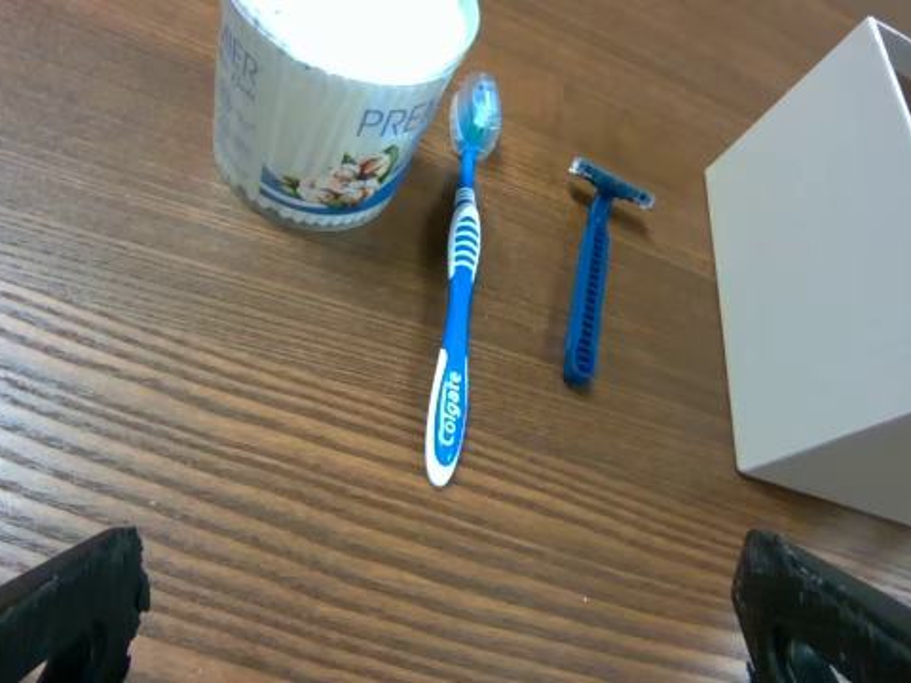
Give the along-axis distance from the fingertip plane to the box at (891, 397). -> ~0.10m
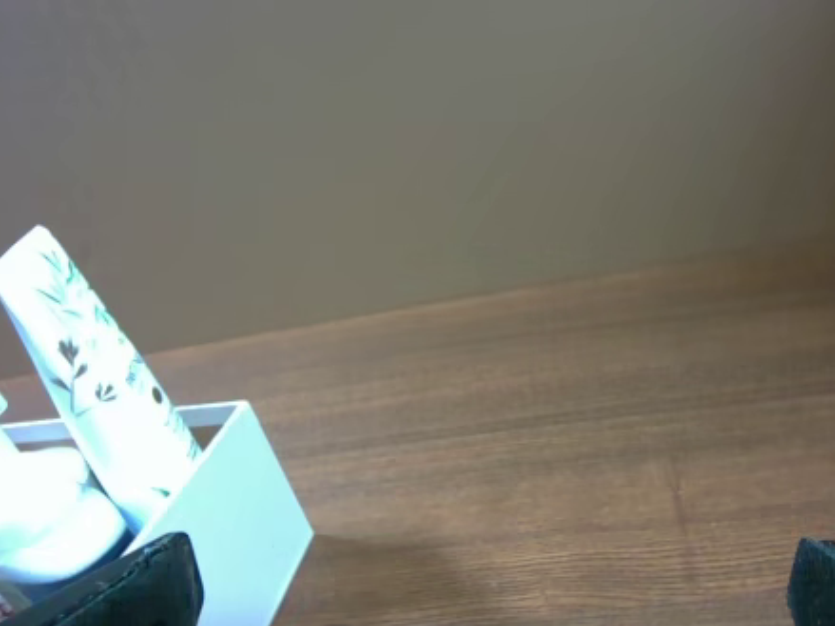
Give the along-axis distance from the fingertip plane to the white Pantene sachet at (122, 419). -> ~0.16m
